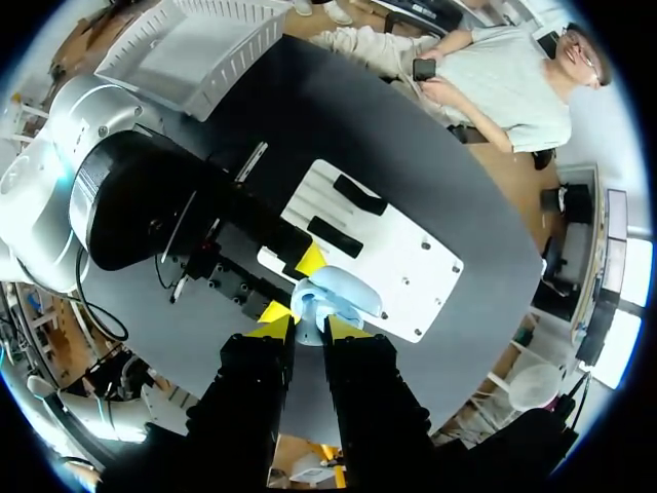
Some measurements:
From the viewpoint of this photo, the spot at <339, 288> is 11.6 centimeters away.
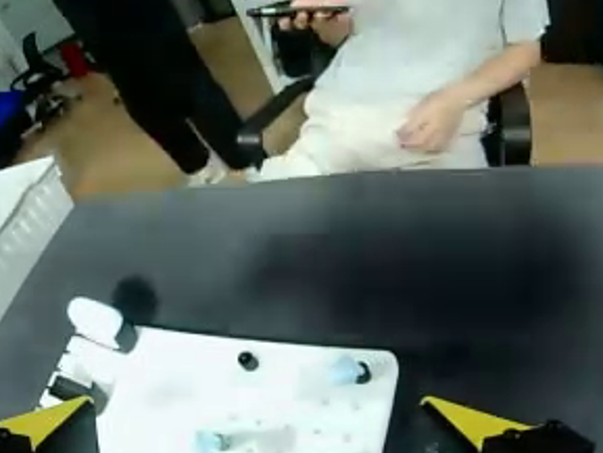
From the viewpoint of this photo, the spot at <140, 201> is 51.8 centimeters away.
